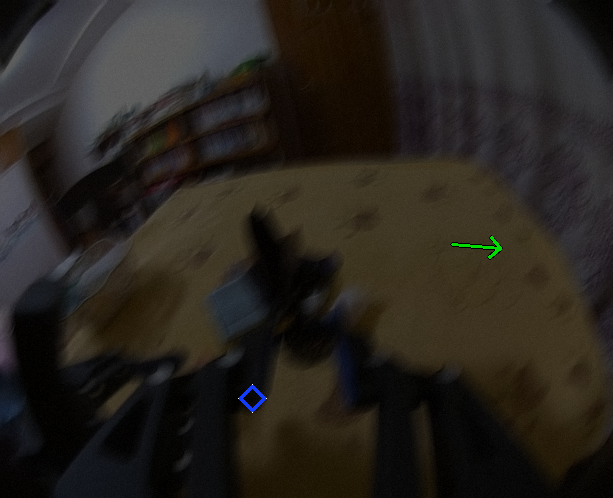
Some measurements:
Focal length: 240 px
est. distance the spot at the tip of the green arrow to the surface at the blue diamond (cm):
31
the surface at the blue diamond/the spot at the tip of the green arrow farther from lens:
spot at the tip of the green arrow
